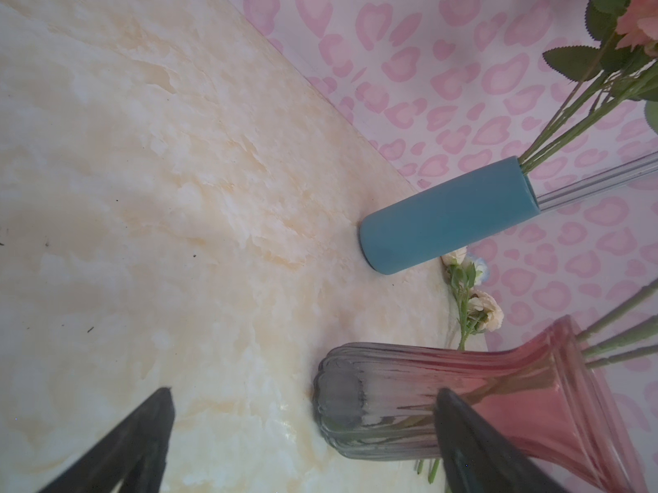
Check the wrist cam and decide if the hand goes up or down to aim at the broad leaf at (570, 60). up
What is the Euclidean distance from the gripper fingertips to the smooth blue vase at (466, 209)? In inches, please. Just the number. 13.0
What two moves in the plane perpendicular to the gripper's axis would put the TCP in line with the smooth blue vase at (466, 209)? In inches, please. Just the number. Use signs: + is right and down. [8.1, 1.0]
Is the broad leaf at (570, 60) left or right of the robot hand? right
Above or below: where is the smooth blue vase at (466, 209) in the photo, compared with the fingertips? above
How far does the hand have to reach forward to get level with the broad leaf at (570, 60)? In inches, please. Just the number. 11.4
